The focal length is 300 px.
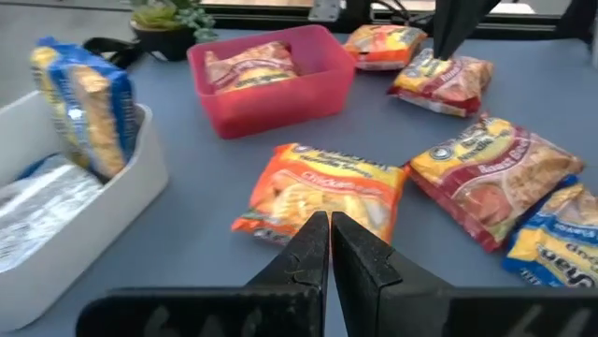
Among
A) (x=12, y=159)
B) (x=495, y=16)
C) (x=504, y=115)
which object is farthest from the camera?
(x=495, y=16)

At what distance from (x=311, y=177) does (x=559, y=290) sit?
22.6cm

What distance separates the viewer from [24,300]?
0.212 metres

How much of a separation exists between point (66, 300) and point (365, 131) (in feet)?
1.082

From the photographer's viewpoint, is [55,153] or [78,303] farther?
[55,153]

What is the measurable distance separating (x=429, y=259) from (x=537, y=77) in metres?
0.360

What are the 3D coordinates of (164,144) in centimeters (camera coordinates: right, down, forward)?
(-16.3, -3.2, 36.0)

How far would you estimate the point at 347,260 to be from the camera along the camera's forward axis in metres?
0.079

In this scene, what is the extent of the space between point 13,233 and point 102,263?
6.8 centimetres

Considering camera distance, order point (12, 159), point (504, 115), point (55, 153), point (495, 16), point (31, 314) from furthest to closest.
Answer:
point (495, 16) > point (504, 115) > point (55, 153) > point (12, 159) > point (31, 314)

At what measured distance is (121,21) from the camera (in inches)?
104.78

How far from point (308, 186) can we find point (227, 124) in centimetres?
14.4

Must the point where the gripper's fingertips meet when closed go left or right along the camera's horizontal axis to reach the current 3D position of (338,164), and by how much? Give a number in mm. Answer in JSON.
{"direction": "right", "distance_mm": 23}

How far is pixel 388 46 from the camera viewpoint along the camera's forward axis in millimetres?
415

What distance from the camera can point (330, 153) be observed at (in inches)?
11.47

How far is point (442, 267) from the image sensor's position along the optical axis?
248 mm

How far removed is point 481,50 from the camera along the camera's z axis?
0.487m

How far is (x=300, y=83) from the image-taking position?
33.4 cm

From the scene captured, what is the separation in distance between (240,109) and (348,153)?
0.426ft

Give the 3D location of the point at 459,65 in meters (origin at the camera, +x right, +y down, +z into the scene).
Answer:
(0.204, -0.137, 0.388)

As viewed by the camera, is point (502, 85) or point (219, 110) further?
point (502, 85)

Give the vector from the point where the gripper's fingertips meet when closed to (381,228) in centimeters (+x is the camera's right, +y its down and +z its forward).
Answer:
(5.2, 2.6, 12.6)

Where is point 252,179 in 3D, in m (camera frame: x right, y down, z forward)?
(-0.051, 0.008, 0.319)

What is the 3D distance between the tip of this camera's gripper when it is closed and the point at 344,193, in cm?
14.2

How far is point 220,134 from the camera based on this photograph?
357 millimetres

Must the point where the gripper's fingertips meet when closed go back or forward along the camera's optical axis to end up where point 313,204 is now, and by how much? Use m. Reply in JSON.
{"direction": "forward", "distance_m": 0.137}

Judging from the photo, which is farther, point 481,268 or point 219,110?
point 219,110
